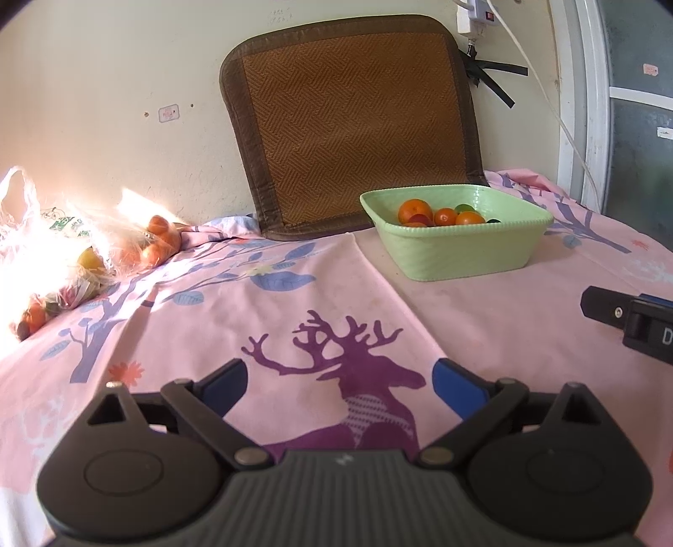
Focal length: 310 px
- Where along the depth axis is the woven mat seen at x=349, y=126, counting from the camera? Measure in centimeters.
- 42.7 centimeters
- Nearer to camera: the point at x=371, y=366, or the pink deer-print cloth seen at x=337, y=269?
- the point at x=371, y=366
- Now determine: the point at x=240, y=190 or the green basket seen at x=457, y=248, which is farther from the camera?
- the point at x=240, y=190
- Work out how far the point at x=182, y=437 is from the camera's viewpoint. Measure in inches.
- 2.4 inches
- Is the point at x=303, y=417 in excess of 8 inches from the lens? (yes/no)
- no
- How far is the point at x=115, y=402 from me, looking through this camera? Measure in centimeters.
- 7.3 centimeters
